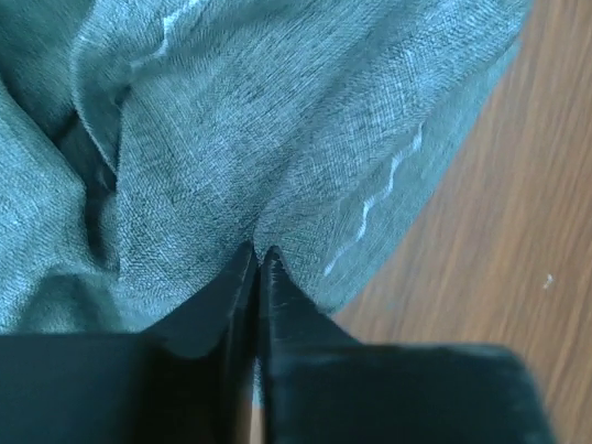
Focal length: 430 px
To center on the cloth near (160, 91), the arm must translate left.
